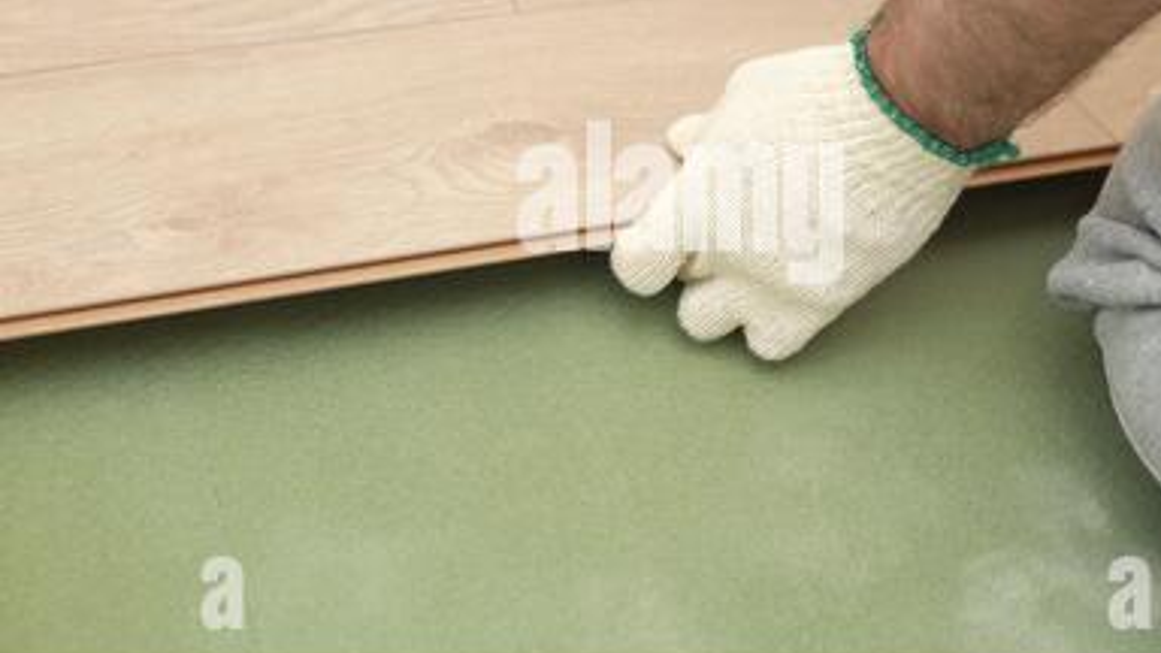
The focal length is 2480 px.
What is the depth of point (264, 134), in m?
1.30
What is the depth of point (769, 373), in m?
1.26
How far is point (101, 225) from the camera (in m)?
1.24
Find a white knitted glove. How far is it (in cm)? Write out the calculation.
Location: (835, 210)
Edge pixels: (639, 294), (908, 119)
Apparent size = √((908 - 639)² + (294 - 119)²) = 321 px
Real size ≈ 16.0 cm
Depth = focal length · real size / apparent size = 2480 · 16.0 / 321 = 123.6 cm
